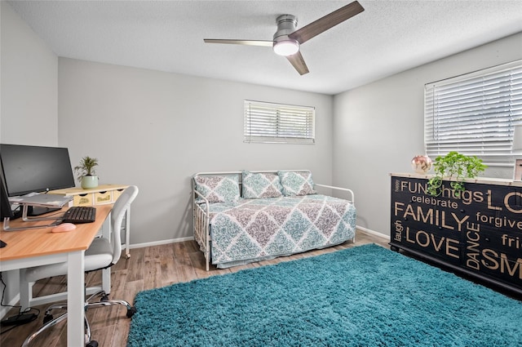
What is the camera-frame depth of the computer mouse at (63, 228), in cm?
136.1
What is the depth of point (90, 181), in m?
2.469
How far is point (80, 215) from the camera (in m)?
1.574
